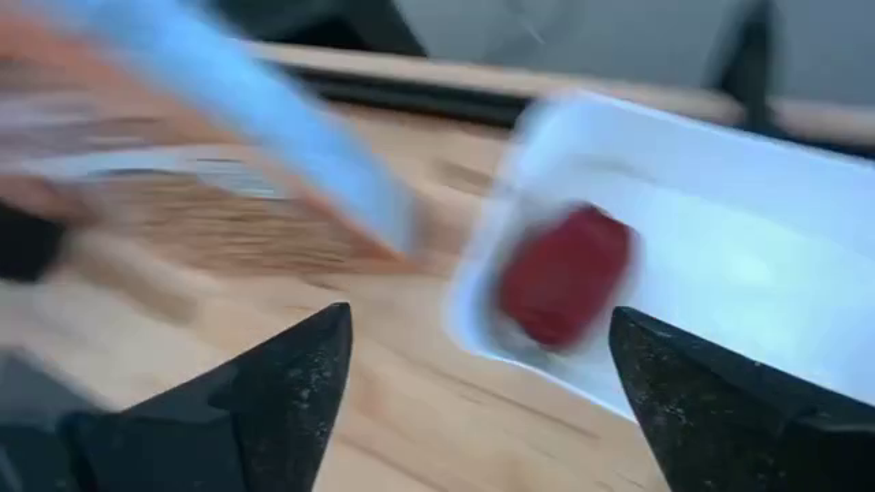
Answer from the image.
Operator: Still short of the white container at pixel column 711, row 260 after the jaws advance 5.1 centimetres straight ahead?
Robot: Yes.
Operator: Does the white container at pixel column 711, row 260 lie left or right of the jaws?
Robot: Right.
